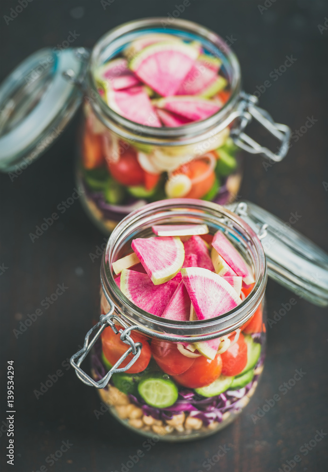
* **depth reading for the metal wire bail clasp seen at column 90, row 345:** 49.0 cm.
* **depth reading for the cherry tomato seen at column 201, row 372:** 48.8 cm.
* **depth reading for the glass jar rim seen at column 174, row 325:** 46.7 cm.
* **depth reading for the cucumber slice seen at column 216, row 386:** 49.9 cm.
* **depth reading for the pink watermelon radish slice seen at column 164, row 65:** 60.6 cm.
